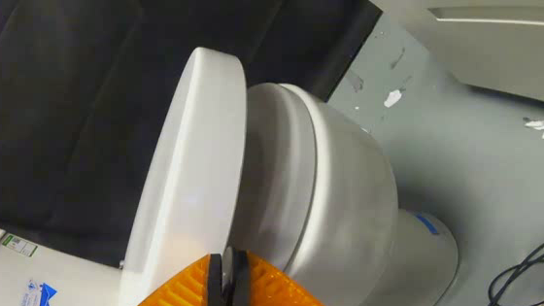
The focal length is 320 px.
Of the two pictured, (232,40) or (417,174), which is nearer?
(417,174)

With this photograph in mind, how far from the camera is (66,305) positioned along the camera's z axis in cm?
39.7

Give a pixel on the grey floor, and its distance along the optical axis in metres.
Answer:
[472,155], 0.515 metres

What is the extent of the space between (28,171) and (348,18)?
1.29 metres

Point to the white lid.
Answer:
[192,155]

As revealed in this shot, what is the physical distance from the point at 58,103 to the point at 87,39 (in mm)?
252

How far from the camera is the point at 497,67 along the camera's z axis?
350mm

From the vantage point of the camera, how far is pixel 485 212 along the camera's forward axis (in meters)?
0.45

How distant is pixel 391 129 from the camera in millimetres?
726

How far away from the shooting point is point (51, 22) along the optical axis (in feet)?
2.33

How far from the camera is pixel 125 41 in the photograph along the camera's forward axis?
32.42 inches

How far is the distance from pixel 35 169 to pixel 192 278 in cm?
108.3

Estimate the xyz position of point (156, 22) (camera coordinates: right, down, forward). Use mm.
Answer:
(-337, -447, 833)

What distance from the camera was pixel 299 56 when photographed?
102.1cm

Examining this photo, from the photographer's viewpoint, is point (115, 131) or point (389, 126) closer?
point (389, 126)

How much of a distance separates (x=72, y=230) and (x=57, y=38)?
82.3 centimetres

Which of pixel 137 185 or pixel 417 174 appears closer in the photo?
pixel 417 174

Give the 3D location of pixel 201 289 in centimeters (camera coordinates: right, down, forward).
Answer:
(-2.6, 6.3, 11.4)

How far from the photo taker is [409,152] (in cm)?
65.8
